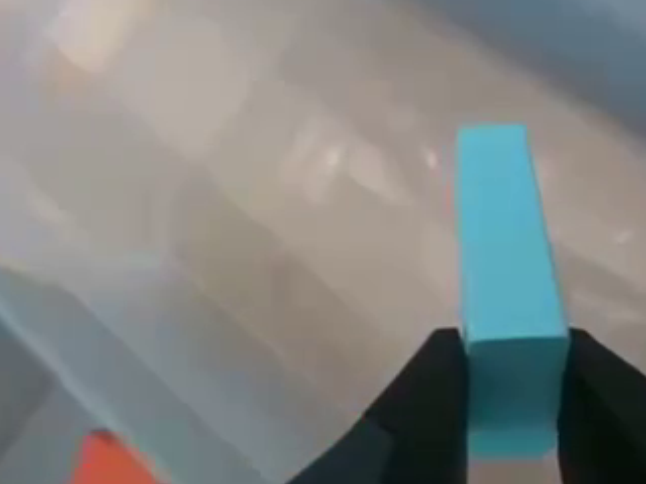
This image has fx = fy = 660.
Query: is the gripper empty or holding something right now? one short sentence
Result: It's holding something between its fingers.
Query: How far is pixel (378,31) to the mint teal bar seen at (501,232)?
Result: 14.7 centimetres.
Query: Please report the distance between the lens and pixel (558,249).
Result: 19.2 centimetres.
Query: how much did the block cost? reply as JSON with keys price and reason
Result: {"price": null, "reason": "can't tell the price from a photo"}
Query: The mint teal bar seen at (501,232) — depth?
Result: 10.9 centimetres.
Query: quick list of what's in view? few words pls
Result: teal block, black gripper fingers, clear plastic-looking surface, orange-red object at the edge
